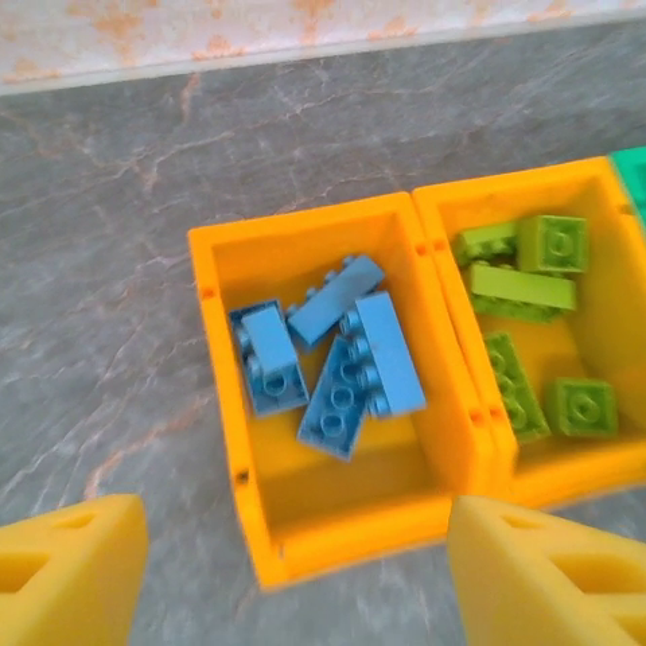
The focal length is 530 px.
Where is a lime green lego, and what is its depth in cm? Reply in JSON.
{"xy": [528, 420], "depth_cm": 30.8}
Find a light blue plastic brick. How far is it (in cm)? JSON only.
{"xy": [372, 329], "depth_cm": 27.8}
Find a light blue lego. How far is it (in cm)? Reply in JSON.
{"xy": [276, 390], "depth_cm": 30.0}
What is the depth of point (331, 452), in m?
0.29
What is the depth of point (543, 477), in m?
0.28
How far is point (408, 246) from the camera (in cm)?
27.5
